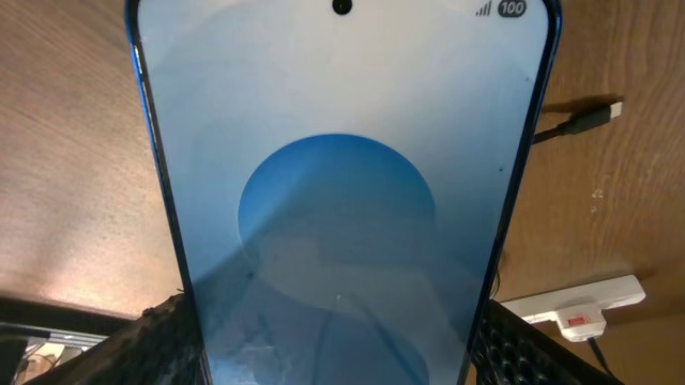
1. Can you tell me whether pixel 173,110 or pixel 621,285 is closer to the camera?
Pixel 173,110.
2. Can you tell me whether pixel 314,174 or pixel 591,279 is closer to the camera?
Pixel 314,174.
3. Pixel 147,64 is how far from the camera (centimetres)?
6.4 centimetres.
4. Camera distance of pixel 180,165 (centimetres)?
7.2 centimetres.
